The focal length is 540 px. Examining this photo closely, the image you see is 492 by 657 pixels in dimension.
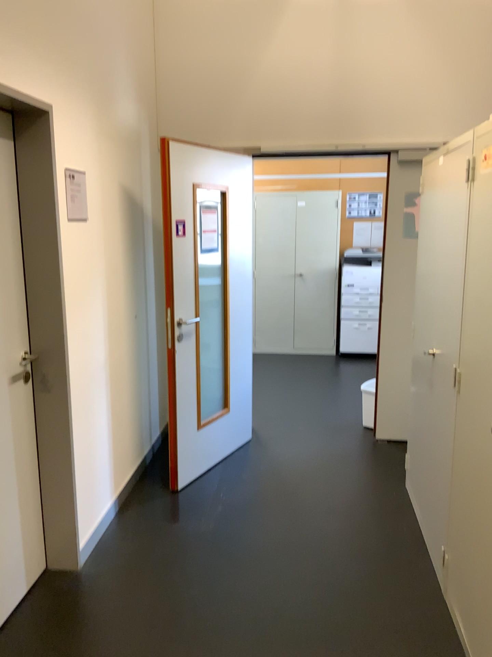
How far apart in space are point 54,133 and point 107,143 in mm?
646

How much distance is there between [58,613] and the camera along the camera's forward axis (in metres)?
2.20

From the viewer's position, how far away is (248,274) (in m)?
3.78

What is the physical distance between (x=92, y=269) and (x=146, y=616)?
5.05ft

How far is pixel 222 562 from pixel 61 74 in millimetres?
2263

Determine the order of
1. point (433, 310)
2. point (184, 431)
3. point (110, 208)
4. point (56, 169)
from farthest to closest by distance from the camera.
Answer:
point (184, 431) → point (110, 208) → point (433, 310) → point (56, 169)

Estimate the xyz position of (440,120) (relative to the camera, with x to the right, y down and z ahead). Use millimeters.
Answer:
(1273, -1303, 3543)

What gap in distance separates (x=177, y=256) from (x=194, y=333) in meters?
0.49

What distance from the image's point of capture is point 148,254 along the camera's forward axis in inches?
135

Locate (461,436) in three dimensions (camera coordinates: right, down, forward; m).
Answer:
(0.82, 0.44, 2.07)

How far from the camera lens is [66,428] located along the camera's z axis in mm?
2387

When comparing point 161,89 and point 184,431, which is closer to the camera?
point 184,431

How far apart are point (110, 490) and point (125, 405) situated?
503 millimetres

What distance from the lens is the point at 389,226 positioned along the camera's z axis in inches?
148

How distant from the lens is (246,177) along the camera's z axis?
352 cm

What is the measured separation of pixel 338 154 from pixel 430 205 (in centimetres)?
128

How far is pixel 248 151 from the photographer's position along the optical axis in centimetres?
364

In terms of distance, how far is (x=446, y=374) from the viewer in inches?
87.2

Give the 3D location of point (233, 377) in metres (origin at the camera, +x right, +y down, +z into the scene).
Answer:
(-0.08, 0.39, 3.78)

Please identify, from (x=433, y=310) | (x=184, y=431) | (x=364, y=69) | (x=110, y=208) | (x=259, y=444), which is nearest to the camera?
(x=433, y=310)

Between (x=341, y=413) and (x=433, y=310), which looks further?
(x=341, y=413)

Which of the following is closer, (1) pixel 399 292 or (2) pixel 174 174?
(2) pixel 174 174

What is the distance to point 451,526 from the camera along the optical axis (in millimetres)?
2164
